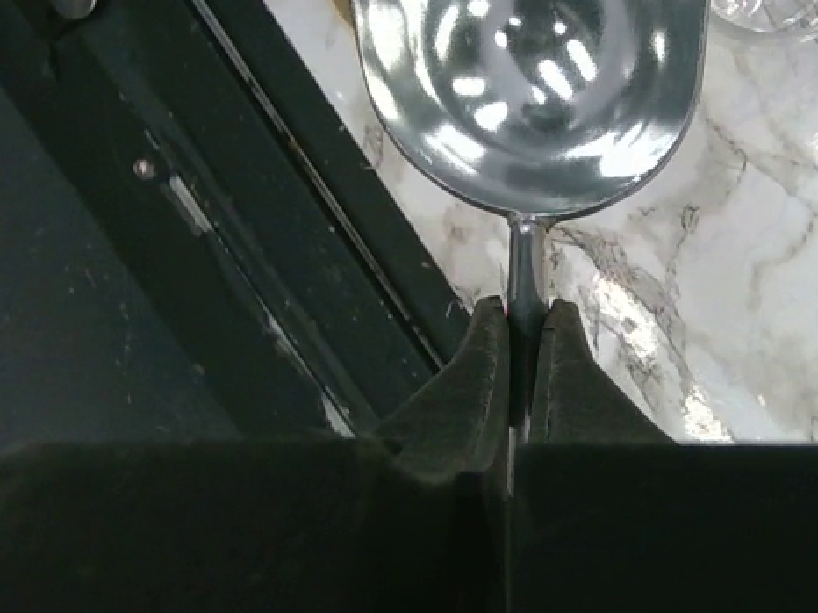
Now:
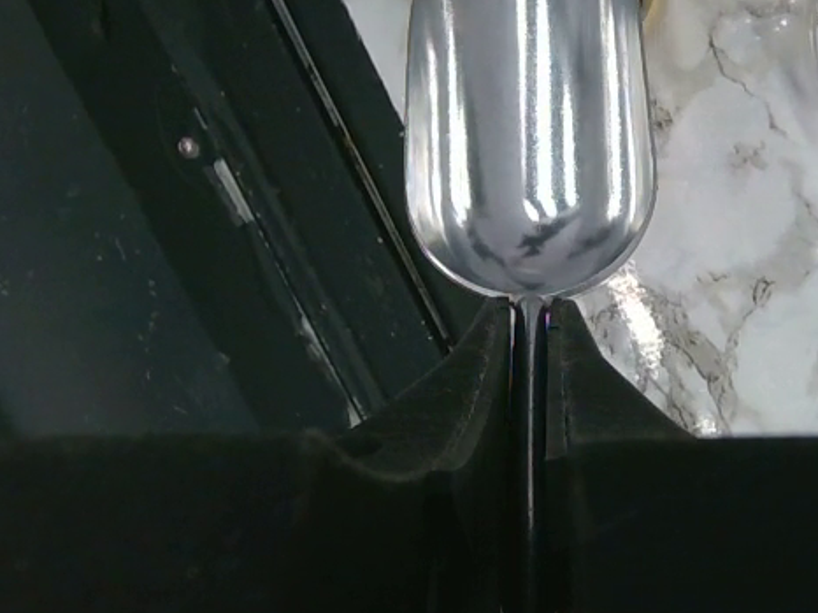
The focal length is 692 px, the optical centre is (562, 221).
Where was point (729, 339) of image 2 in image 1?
[667, 270]
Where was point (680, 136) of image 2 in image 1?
hidden
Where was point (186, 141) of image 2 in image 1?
[141, 163]
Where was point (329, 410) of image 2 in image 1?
[304, 403]
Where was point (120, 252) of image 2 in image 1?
[90, 281]
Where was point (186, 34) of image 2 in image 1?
[131, 63]
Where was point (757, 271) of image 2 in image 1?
[682, 199]
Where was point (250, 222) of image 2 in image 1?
[208, 231]
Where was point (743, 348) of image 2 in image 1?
[682, 276]
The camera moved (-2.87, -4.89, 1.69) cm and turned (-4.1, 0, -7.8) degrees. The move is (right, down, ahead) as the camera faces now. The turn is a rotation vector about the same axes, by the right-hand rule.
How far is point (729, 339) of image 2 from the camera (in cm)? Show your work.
Same point in image 1: (667, 270)
Lens distortion: small
Without the rotation = (667, 270) rotated by (4.1, 0, 7.8) degrees = (662, 234)
Shift in y = 234 − 339 = -105 px
Pixels from centre = 234 − 221 = 13 px
Depth = (focal length × move down − pixels from centre × move ahead) / shift = (692 × (-4.89) − 13 × 1.69) / (-105) = (-3383.88 − 21.97) / (-105) = -3405.85 / (-105) = 32.4 cm
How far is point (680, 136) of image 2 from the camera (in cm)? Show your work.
Same point in image 1: hidden, so can't triangulate
Estimated depth ≈ 31.0 cm
